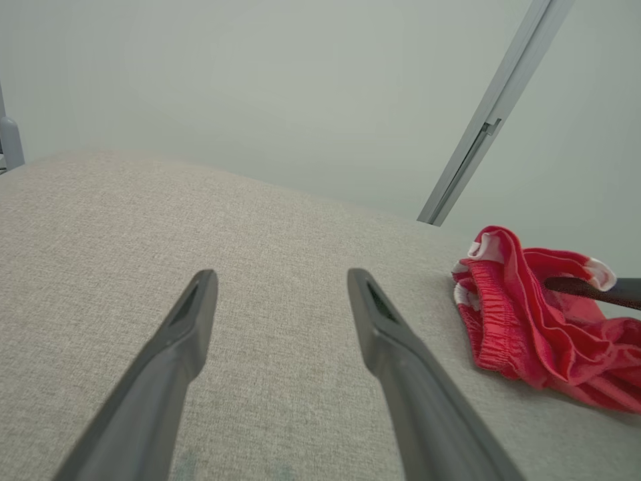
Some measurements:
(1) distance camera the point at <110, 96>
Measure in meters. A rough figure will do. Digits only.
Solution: 0.62
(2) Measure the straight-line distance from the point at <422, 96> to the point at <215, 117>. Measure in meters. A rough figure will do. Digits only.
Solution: 0.42
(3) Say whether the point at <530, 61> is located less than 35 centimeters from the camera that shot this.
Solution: no
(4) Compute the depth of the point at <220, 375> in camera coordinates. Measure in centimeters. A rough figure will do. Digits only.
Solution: 19
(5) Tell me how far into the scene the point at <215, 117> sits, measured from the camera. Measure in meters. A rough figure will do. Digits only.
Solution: 0.66
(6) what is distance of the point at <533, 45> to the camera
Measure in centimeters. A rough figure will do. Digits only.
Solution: 63
